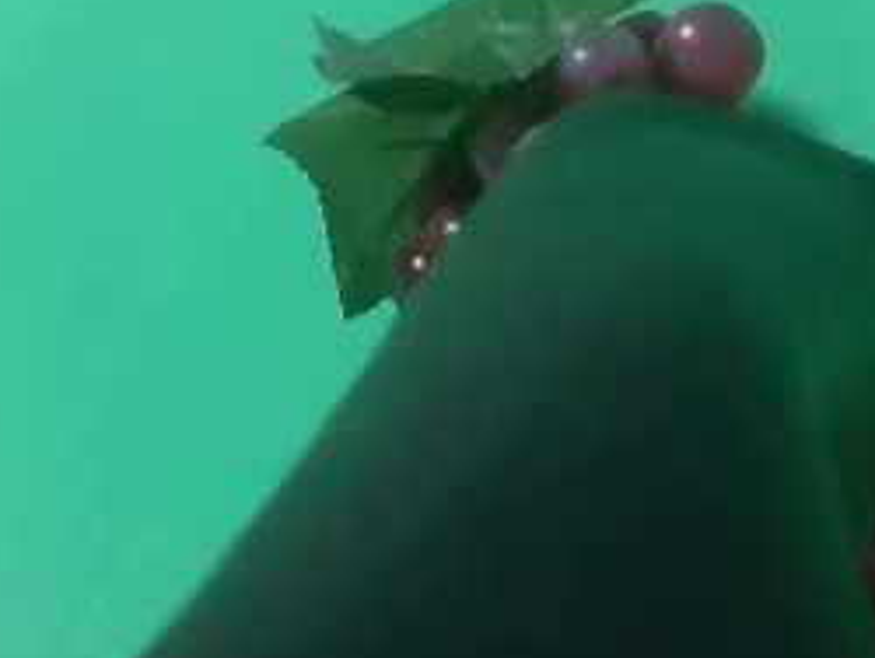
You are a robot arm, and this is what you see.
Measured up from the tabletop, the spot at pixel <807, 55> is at 0 millimeters.
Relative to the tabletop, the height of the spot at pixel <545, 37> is 50 millimeters.
